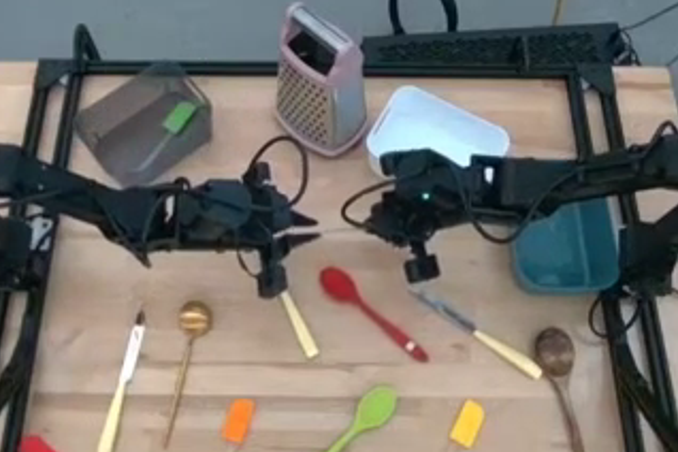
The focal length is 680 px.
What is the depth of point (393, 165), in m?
0.922
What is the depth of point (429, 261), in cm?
91.9
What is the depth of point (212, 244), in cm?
86.7
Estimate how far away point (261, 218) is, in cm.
85.6
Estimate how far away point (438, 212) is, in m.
0.872
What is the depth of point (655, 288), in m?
0.920
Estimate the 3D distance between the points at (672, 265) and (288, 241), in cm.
50.0
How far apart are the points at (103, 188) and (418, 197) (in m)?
0.394
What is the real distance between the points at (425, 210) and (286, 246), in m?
0.188
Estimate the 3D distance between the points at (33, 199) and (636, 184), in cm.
64.4
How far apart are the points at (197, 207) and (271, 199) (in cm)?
10.3
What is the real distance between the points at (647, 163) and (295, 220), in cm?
45.3
